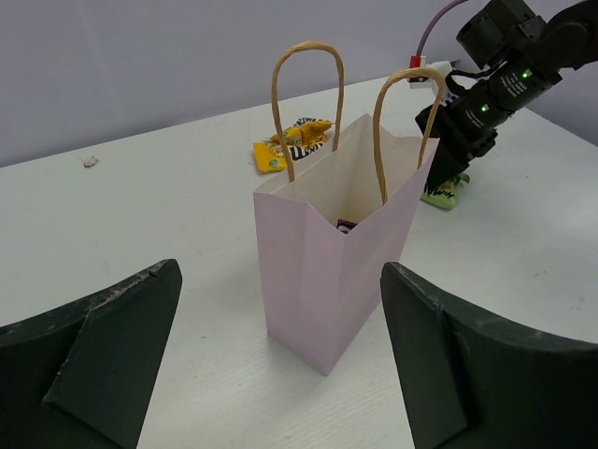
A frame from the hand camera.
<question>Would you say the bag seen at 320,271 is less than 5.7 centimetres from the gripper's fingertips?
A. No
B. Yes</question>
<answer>A</answer>
